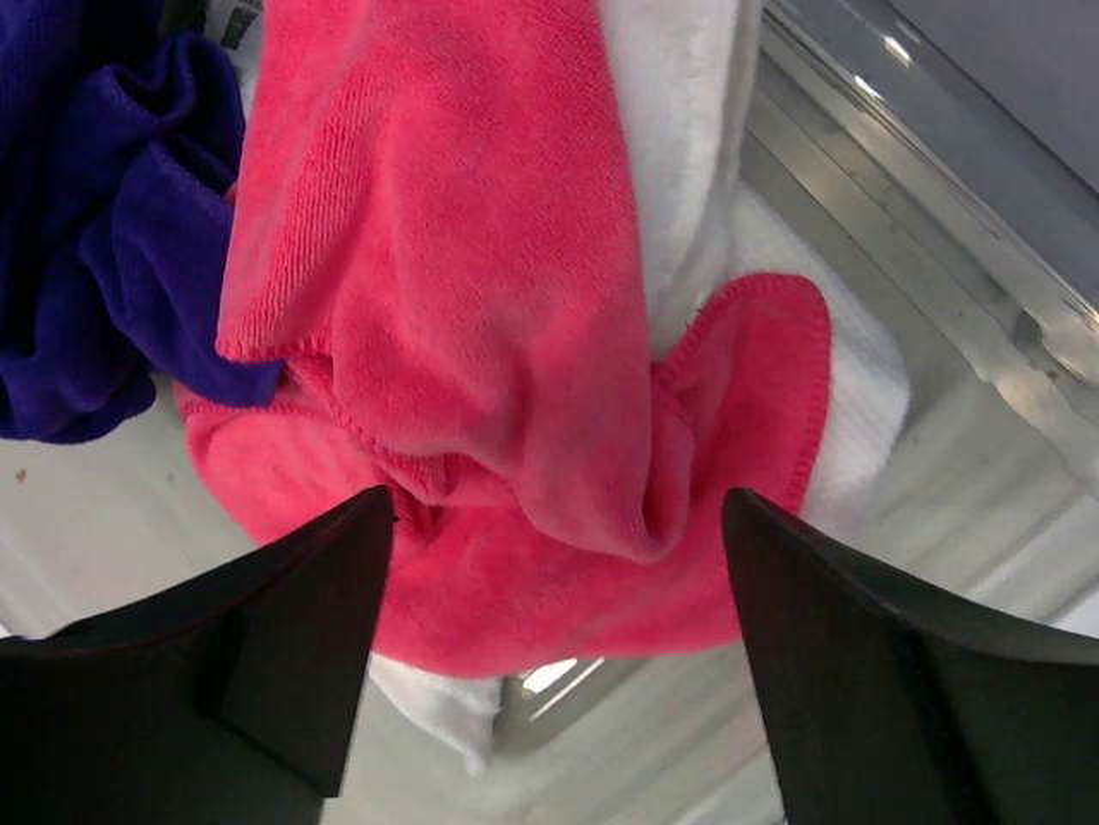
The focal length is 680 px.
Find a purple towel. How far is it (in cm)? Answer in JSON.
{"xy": [103, 226], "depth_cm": 20.3}
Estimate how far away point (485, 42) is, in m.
0.15
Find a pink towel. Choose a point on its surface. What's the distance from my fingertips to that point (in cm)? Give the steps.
Where the fingertips would meet: at (557, 504), depth ≈ 14.9 cm
Pink towel: at (500, 344), depth ≈ 16.0 cm
Ahead = object depth - fingertip depth = 16.0 - 14.9 = 1.1 cm
Right of the fingertips ≈ -1.3 cm
Down from the fingertips ≈ -3.6 cm
Straight-line distance = √(ahead² + right² + down²) = √(1.1² + (-1.3)² + (-3.6)²) = 4.0 cm
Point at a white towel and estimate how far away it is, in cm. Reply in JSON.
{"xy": [687, 103], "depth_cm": 15.9}
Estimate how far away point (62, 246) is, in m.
0.21
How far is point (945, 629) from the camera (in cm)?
7.3
